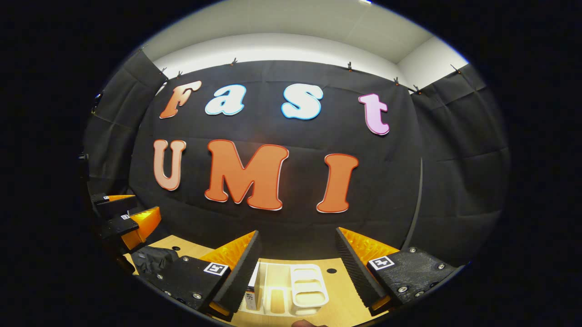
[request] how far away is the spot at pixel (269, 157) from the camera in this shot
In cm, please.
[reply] About 59.9cm
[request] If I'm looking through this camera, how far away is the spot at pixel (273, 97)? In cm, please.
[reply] About 62.9cm
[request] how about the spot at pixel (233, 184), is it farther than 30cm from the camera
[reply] Yes
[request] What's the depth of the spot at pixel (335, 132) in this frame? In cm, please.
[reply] About 62.2cm
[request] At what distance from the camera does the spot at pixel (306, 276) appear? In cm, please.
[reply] About 34.8cm
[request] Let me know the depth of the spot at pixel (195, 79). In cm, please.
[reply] About 62.4cm
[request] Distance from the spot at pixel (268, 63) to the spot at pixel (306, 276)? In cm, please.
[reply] About 115.5cm
